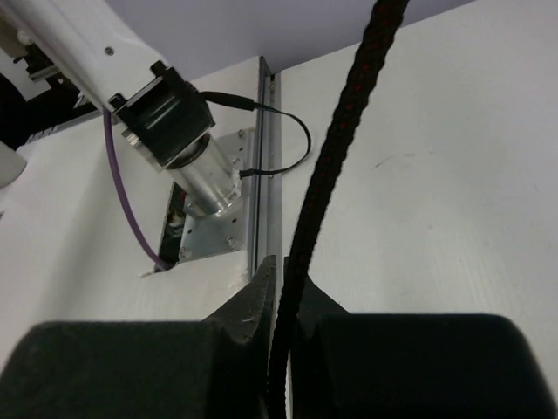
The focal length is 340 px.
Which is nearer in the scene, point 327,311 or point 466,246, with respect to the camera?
point 327,311

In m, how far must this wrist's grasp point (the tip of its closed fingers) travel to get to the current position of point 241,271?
0.21

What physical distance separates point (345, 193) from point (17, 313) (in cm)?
45.3

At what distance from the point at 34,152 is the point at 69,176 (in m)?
0.21

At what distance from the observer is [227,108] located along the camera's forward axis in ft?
1.76

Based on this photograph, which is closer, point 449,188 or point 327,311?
point 327,311

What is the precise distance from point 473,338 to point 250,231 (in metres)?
0.35

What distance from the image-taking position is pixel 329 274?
1.063ft

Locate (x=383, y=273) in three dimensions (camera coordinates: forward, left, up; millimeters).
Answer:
(306, -89, -55)

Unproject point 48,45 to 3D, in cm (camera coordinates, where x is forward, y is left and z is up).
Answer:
(28.5, 19.8, 14.0)

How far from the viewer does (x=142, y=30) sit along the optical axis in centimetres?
57.6

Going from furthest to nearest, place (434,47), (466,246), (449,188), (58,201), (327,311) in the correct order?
(58,201) > (434,47) > (449,188) > (466,246) > (327,311)

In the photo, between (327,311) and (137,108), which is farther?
(137,108)

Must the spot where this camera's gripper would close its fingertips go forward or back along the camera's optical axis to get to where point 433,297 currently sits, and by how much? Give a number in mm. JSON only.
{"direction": "forward", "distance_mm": 131}

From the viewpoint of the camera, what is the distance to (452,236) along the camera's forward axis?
30.3cm

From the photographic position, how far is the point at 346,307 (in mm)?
300

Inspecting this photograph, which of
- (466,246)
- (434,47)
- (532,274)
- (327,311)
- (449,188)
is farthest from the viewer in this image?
(434,47)

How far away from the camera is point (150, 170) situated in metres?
0.53

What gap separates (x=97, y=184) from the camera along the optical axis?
0.57 metres

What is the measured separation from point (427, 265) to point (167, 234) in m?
0.30

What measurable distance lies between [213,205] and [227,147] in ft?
0.35

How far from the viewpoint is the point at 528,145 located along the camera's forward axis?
328mm

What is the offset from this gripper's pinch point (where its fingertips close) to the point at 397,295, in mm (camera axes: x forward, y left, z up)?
(142, -99, -48)

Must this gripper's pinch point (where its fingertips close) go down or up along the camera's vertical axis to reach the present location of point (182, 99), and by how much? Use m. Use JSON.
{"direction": "up", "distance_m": 0.127}

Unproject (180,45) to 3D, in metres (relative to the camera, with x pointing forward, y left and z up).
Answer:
(0.595, 0.179, 0.290)

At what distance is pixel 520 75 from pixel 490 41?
7.9 cm

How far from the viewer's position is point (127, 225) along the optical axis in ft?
1.56
